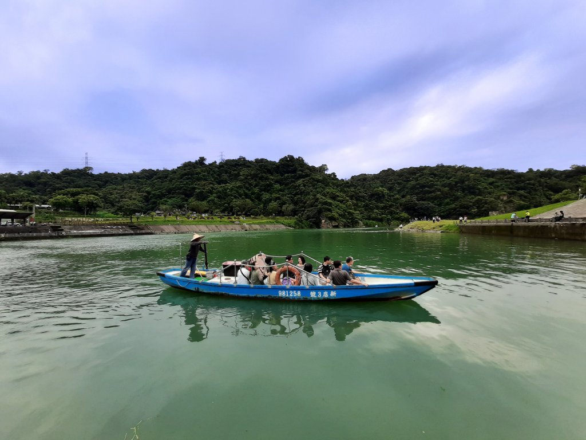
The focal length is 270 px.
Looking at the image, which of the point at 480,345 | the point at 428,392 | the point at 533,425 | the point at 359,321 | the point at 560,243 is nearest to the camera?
the point at 533,425

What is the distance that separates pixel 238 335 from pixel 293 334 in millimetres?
1602

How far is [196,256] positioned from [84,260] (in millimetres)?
16914

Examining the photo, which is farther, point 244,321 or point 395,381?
point 244,321

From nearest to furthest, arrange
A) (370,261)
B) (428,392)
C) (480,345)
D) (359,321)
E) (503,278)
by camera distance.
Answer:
(428,392), (480,345), (359,321), (503,278), (370,261)

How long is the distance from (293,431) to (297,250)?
25.6m

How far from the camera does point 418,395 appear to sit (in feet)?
16.5

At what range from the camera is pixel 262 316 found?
924cm

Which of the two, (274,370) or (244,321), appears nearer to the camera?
(274,370)

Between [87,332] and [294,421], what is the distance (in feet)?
24.0

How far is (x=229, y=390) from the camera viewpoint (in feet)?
17.2

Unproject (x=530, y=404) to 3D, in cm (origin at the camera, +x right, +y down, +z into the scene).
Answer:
(421, 327, 473)

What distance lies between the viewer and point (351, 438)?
159 inches

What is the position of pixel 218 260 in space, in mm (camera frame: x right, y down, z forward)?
(-6192, 3345, 22094)

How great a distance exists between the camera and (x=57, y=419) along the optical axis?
180 inches

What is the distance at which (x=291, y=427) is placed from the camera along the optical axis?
14.0 feet

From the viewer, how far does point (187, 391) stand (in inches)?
207

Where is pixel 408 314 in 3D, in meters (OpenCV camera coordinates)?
(4.01, 3.27, 9.27)

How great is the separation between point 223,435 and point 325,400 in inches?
73.4

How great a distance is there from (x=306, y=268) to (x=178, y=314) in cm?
508

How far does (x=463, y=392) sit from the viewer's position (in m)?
5.05

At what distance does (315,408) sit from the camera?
4730mm

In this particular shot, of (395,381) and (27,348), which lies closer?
(395,381)
